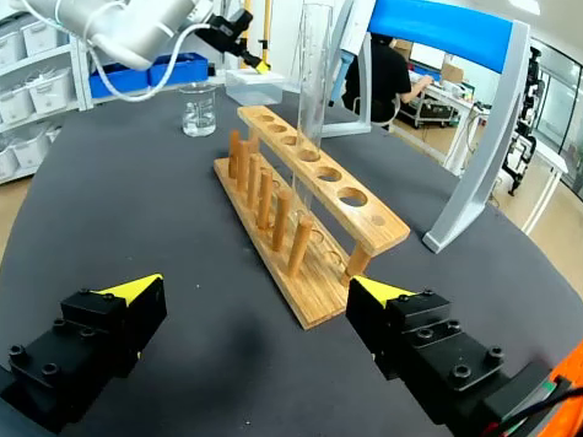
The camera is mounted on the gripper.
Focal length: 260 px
Operator: Can you measure the spot at [295, 57] to the spot at [354, 185]?
A: 4.174 m
B: 6.597 m
C: 10.427 m
D: 2.640 m
Robot: D
Operator: 0.5 m: is the spot at [79, 46] farther than that from the camera?
A: Yes
B: No
Robot: A
Operator: What is the depth value of the spot at [176, 42]?
A: 1.662 m
B: 1.023 m
Robot: A
Operator: Looking at this photo, what's the depth of the spot at [296, 17]?
A: 1.207 m
B: 3.281 m
C: 5.408 m
D: 1.990 m
Robot: D
